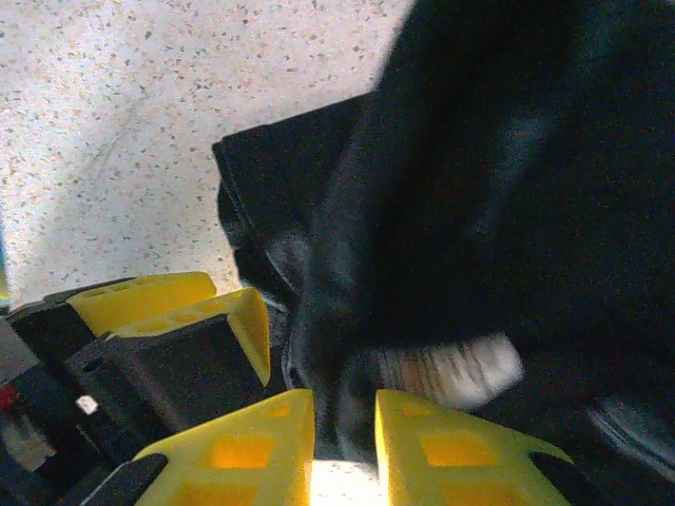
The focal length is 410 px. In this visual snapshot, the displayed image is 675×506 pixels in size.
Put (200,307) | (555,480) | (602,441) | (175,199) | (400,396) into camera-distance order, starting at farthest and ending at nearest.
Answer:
(175,199) > (602,441) > (200,307) > (400,396) > (555,480)

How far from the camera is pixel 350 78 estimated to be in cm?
19.7

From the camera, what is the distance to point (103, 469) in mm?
124

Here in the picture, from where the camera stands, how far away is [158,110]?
0.722 feet

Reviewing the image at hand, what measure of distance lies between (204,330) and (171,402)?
0.078 feet

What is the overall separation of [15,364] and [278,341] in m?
0.117

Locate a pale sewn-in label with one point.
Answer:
(454,374)

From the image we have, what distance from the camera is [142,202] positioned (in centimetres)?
23.5

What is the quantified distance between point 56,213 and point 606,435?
319 mm

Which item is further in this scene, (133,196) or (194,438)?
(133,196)

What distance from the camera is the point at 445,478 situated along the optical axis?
0.058 metres

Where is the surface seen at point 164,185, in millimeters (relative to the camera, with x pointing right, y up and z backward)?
(-98, 40, -230)

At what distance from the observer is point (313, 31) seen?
195mm

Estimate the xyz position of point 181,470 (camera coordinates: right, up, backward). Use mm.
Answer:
(-23, -31, -60)

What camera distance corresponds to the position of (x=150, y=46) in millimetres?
213

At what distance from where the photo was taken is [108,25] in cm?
21.5

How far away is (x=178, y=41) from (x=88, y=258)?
5.48 inches

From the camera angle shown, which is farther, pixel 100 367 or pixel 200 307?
pixel 200 307
